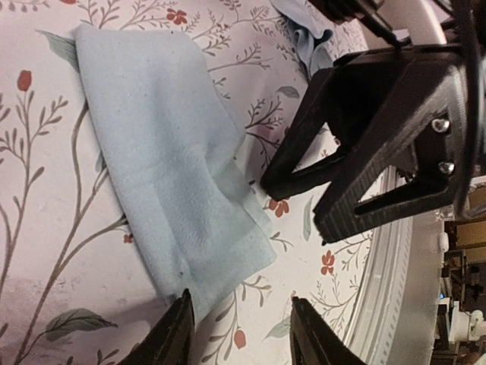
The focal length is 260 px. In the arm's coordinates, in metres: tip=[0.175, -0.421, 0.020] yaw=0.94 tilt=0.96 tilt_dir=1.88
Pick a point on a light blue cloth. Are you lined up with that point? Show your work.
Light blue cloth: at (169, 137)
Going straight down, the gripper lands at: (217, 303)
Offset right in the picture ≈ -0.027 m
Offset up in the picture ≈ 0.071 m
Picture right, in the arm's axes = (cos(yaw), sin(yaw)) = (cos(0.94), sin(0.94)) = (0.590, 0.808)
Picture up, in the arm's axes = (-sin(yaw), cos(yaw)) = (-0.808, 0.590)
Move = offset right · picture right + offset up · picture up = -0.027 · (0.590, 0.808) + 0.071 · (-0.808, 0.590) = (-0.073, 0.020) m
Target = tip + move = (0.175, -0.421) + (-0.073, 0.020) = (0.102, -0.401) m
Distance to move = √((-0.073)² + 0.020²) = 0.076 m
Lined up (within 0.02 m)? 0.076 ≥ 0.02, so no
